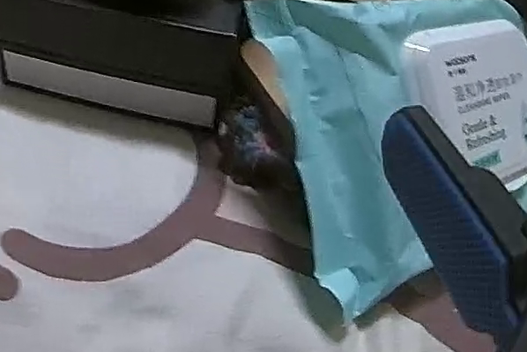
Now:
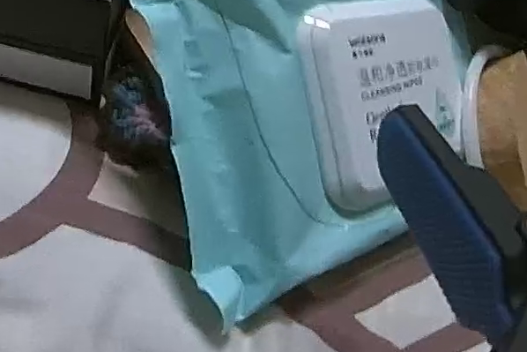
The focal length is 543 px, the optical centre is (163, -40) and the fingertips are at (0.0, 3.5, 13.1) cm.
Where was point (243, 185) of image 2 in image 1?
[357, 195]
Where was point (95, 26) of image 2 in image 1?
[219, 60]
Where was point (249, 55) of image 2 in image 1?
[361, 78]
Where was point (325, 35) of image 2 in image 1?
[425, 58]
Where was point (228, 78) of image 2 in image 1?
[342, 100]
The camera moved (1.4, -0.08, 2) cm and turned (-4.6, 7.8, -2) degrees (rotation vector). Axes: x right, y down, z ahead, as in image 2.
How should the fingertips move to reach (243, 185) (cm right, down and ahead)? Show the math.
Same point in image 1: (357, 195)
Lens distortion: too large to triangulate
Estimated depth: about 13.5 cm
Right of the camera: about 2.1 cm
Down from the camera: about 6.0 cm
Offset = (right, down, depth) - fingertips = (2.1, 6.0, 13.5) - (0.0, 3.5, 13.1) = (2.1, 2.5, 0.4) cm
Would the fingertips close on that exact spot? no
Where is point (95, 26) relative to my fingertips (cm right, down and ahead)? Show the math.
Same point in image 1: (219, 60)
Lens distortion: small
Corrected for the turn = (219, 60) rotated by (4.6, -7.8, 2) degrees = (142, 16)
Parallax in x = 142 - 95 = 47 px
Pixels from centre = 142 - 163 = -21 px
Depth = (focal length * move right - pixels from centre * move ahead) / parallax = (543 * 1.4 - (-21) * 2) / 47 = (760.2 - (-42)) / 47 = 802.2 / 47 = 17.1 cm
Right of the camera = (x - centre x) * depth / focal length = (95 - 163) * 17.1 / 543 = -2.1 cm
Down from the camera = (y - centre y) * depth / focal length = (26 - (-40)) * 17.1 / 543 = 2.1 cm
Offset = (right, down, depth) - fingertips = (-2.1, 2.1, 17.1) - (0.0, 3.5, 13.1) = (-2.1, -1.4, 4.0) cm
Would the fingertips close on that exact spot? no
